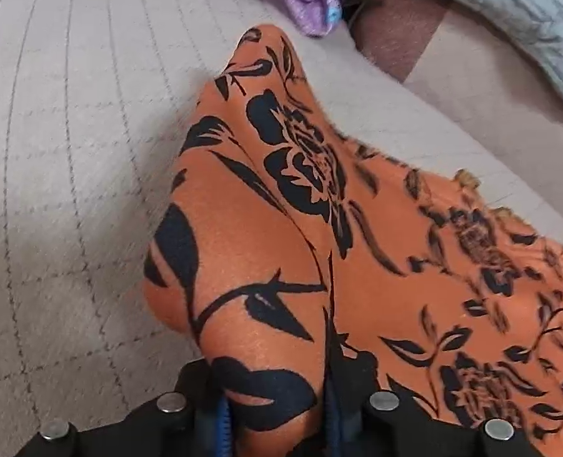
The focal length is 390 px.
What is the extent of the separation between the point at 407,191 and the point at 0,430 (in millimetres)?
256

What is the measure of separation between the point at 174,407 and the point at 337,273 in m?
0.107

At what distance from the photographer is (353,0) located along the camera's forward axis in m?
0.493

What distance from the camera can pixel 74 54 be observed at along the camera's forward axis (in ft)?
0.714

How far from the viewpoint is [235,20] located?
34.3 centimetres

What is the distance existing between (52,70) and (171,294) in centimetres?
20.3

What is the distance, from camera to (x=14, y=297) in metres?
0.120

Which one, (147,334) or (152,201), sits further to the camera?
(152,201)

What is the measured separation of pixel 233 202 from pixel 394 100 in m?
0.372

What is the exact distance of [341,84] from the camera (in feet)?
1.194

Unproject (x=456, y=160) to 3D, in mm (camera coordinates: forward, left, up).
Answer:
(390, -194, 75)

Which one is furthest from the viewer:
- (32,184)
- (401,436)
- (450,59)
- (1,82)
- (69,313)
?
(450,59)

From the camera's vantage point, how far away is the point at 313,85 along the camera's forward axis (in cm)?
33.3

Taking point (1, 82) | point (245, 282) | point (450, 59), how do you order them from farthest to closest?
1. point (450, 59)
2. point (1, 82)
3. point (245, 282)

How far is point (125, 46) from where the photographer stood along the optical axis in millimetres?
247

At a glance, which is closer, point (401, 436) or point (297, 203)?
point (401, 436)

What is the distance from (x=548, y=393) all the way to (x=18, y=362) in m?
0.281

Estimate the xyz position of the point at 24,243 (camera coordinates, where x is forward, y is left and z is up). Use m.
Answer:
(0.135, 0.107, -0.006)

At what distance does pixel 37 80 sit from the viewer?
189 millimetres

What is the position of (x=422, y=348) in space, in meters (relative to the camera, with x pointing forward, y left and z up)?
(0.172, -0.069, -0.058)

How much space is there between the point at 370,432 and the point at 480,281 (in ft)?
0.635

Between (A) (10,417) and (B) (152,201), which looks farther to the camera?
(B) (152,201)

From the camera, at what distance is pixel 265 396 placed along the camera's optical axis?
7.7cm
